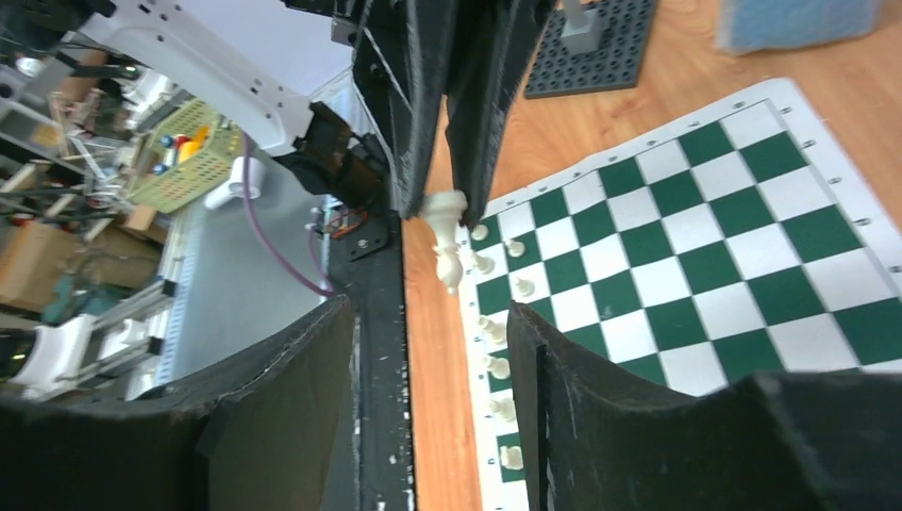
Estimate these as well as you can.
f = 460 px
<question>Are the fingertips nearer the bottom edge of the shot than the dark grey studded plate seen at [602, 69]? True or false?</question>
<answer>True</answer>
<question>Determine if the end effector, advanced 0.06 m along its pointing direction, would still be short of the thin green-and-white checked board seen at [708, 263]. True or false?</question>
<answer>True</answer>
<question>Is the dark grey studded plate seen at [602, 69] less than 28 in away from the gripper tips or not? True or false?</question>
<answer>True</answer>
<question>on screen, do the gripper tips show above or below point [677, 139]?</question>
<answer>Below</answer>
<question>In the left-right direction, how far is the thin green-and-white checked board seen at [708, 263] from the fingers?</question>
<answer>Right 212 mm</answer>
